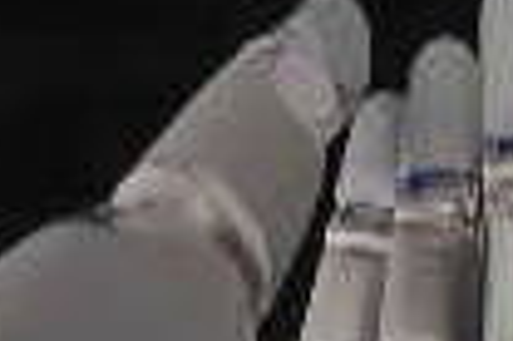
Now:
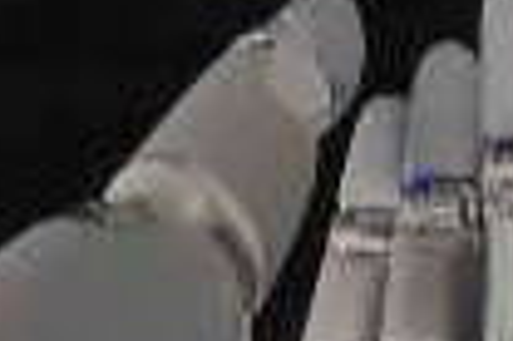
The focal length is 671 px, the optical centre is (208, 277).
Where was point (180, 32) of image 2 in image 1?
[192, 2]
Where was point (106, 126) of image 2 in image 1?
[113, 95]
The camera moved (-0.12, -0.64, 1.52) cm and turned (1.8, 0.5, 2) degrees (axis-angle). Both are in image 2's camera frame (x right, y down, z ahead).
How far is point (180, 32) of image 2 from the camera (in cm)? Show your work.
In image 1: (192, 2)
Lens distortion: too large to triangulate
Depth ≈ 71.2 cm
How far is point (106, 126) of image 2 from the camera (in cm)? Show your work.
In image 1: (113, 95)
Lens distortion: too large to triangulate
Depth ≈ 71.6 cm
